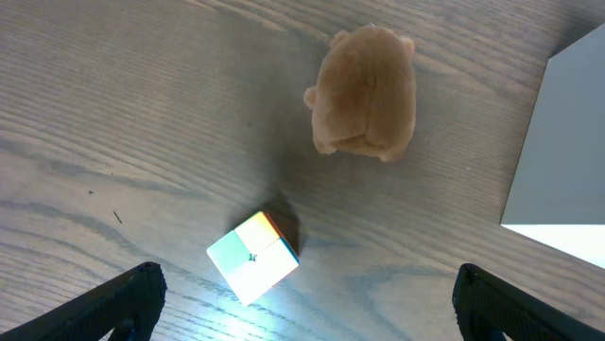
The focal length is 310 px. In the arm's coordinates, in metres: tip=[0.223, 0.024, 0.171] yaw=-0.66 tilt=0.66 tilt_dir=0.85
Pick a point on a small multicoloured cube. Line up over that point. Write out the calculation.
Small multicoloured cube: at (253, 256)
Where the gripper would land: (294, 252)
Gap right in the picture: about -0.030 m
Gap up in the picture: about -0.003 m
Picture right, in the arm's axes = (cos(yaw), sin(yaw)) = (cos(-0.66), sin(-0.66)) = (0.790, -0.613)
Picture up, in the arm's axes = (-sin(yaw), cos(yaw)) = (0.613, 0.790)
Move = gap right * picture right + gap up * picture up = -0.030 * (0.790, -0.613) + (-0.003) * (0.613, 0.790) = (-0.026, 0.016) m
New position = tip + move = (0.223, 0.024) + (-0.026, 0.016) = (0.197, 0.040) m
Distance to move = sqrt((-0.026)^2 + 0.016^2) = 0.031 m
Lined up before the move (within 0.02 m)? 0.031 >= 0.02, so no
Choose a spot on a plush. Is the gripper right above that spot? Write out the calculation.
Plush: at (366, 92)
Where the gripper would land: (294, 252)
Gap right in the picture: about 0.049 m
Gap up in the picture: about 0.115 m
Picture right, in the arm's axes = (cos(yaw), sin(yaw)) = (cos(-0.66), sin(-0.66)) = (0.790, -0.613)
Picture up, in the arm's axes = (-sin(yaw), cos(yaw)) = (0.613, 0.790)
Move = gap right * picture right + gap up * picture up = 0.049 * (0.790, -0.613) + 0.115 * (0.613, 0.790) = (0.109, 0.061) m
New position = tip + move = (0.223, 0.024) + (0.109, 0.061) = (0.332, 0.085) m
Distance to move = sqrt(0.109^2 + 0.061^2) = 0.125 m
Lined up (within 0.02 m)? 0.125 >= 0.02, so no
